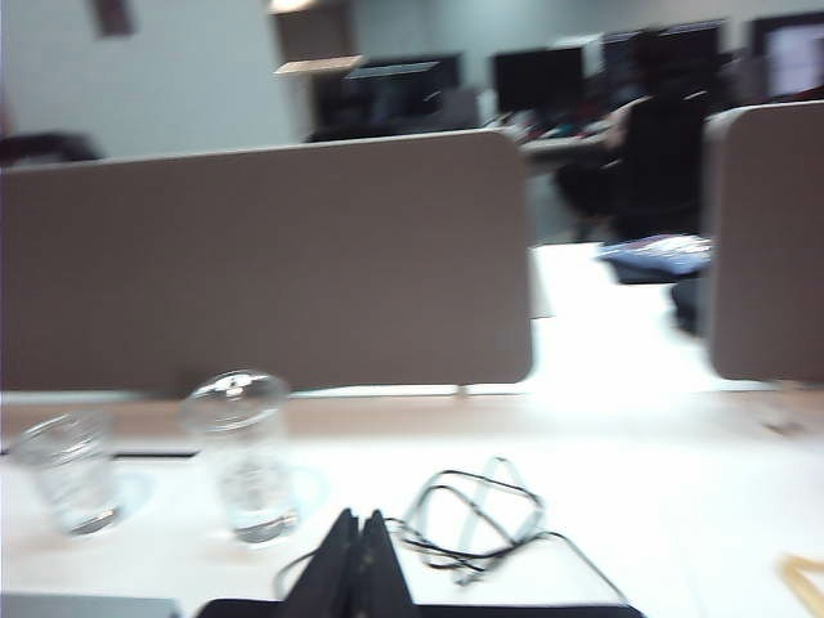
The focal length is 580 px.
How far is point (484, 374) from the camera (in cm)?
75.7
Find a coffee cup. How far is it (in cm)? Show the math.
Position in the image: (71, 470)
Edge pixels: (49, 420), (102, 527)
Span in pixels = sqrt((102 - 49)**2 + (527 - 420)**2) = 119 px
Actual span ~ 12.3 cm
Distance from the camera = focal length * actual span / span in pixels = 580 * 12.3 / 119 = 59.9 cm
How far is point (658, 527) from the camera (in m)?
0.539
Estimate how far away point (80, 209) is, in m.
0.731
